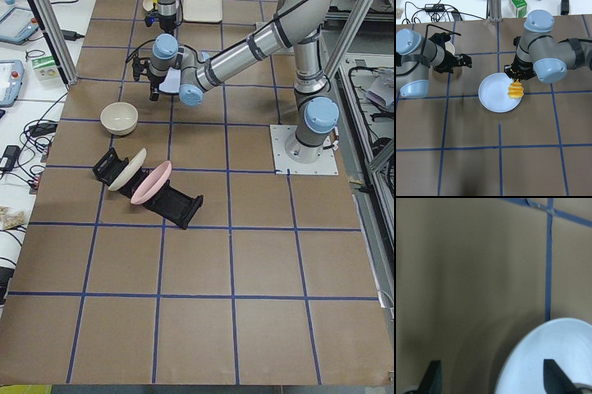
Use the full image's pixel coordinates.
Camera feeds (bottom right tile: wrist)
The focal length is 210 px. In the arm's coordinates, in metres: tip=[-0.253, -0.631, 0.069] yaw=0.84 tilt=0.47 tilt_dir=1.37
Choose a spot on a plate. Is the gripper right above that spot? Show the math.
Plate: at (564, 359)
Where the gripper would land: (462, 354)
Gap right in the image ~ 0.143 m
Gap up in the image ~ -0.020 m
Image right, in the arm's axes = (cos(yaw), sin(yaw)) = (cos(0.84), sin(0.84)) = (0.667, 0.745)
Image up, in the arm's axes = (-sin(yaw), cos(yaw)) = (-0.745, 0.667)
Move = gap right * image right + gap up * image up = 0.143 * (0.667, 0.745) + (-0.020) * (-0.745, 0.667) = (0.110, 0.093) m
Target = tip + move = (-0.253, -0.631) + (0.110, 0.093) = (-0.143, -0.538) m
Distance to move = sqrt(0.110**2 + 0.093**2) = 0.144 m
Lined up (within 0.02 m)? 0.144 >= 0.02, so no
